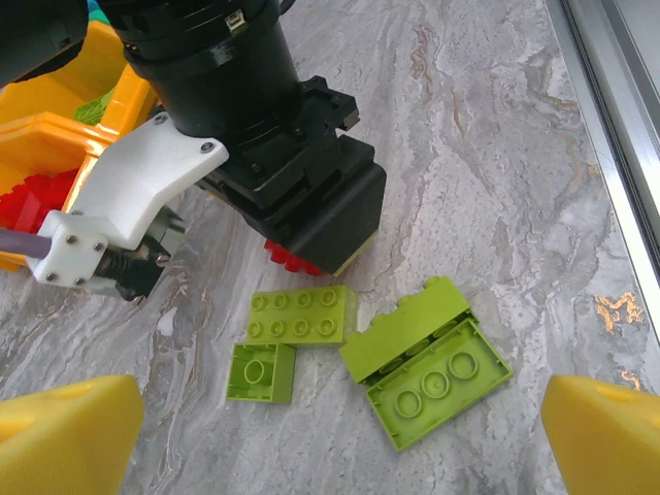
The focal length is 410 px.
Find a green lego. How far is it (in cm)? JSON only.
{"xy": [262, 366], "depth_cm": 23.1}
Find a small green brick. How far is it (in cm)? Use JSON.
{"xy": [317, 317], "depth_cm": 22.5}
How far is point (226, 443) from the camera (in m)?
0.240
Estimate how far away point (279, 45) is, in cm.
15.1
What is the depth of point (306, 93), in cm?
17.2
